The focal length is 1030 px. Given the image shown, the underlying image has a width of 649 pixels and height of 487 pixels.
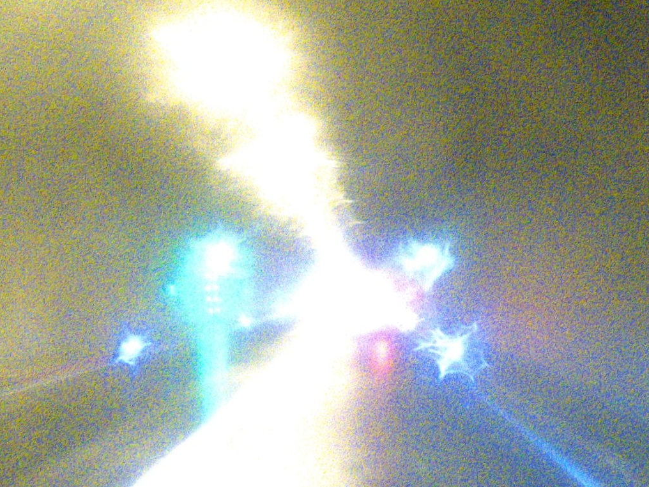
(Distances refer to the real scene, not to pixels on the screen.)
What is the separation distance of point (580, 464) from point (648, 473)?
1.41 metres

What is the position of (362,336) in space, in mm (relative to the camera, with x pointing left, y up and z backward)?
(-1343, -3121, -36328)

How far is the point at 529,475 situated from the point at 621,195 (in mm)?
6565

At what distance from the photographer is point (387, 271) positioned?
36257 millimetres

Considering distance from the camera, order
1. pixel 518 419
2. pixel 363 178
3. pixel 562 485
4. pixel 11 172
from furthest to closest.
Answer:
pixel 363 178, pixel 11 172, pixel 518 419, pixel 562 485

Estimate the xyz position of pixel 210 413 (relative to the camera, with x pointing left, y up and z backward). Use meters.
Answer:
(1.20, -1.73, -10.97)

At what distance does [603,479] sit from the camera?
821 centimetres

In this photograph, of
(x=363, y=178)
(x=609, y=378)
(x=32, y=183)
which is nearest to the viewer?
(x=609, y=378)

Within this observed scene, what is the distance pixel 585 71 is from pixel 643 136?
2.23 m

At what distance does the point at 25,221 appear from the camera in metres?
20.9

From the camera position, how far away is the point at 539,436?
1094 cm

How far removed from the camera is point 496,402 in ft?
46.6

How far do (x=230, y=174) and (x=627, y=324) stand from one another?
2147 centimetres

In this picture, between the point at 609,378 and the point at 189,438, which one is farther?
the point at 609,378

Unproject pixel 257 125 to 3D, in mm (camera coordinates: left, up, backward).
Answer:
(1433, 2433, -22662)

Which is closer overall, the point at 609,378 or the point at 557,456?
the point at 557,456

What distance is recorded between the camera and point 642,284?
1309 centimetres

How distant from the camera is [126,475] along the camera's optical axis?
7879 millimetres

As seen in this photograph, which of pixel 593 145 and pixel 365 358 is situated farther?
pixel 365 358

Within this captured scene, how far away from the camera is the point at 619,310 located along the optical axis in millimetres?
14226

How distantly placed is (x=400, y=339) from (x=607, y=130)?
22471mm

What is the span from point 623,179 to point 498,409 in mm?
3363

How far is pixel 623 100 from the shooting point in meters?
12.5
